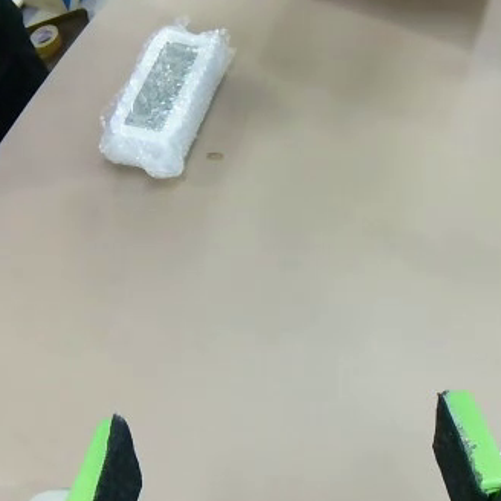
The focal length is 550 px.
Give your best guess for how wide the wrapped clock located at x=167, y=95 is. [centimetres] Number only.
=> 8.7
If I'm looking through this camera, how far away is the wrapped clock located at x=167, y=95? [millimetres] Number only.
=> 517
